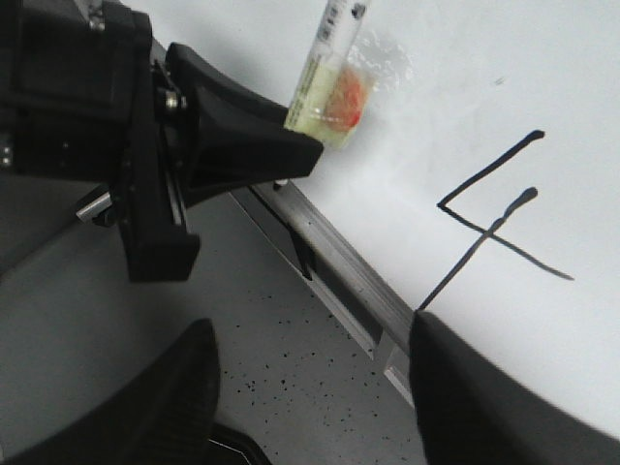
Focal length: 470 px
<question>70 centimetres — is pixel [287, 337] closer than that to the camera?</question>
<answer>No.</answer>
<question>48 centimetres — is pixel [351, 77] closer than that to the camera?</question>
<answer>Yes.</answer>
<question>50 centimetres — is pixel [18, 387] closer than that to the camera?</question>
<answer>No.</answer>
